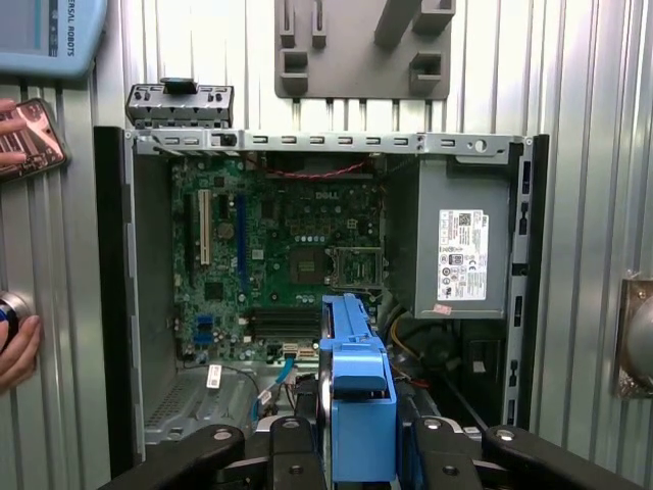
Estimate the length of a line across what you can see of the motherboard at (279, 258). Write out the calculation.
Actual span ~ 24.6 cm
Endpoints: (173, 260), (381, 257)
Span in pixels = sqrt((381 - 173)**2 + (260 - 257)**2) = 208 px
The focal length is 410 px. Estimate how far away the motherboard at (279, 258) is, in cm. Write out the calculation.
Depth = focal length * actual span / span in pixels = 410 * 24.6 / 208 = 48.5 cm
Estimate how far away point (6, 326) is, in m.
0.46
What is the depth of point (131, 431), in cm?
33.5
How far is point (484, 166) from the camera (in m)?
0.33
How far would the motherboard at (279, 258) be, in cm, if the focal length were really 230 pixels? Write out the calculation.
Depth = focal length * actual span / span in pixels = 230 * 24.6 / 208 = 27.2 cm
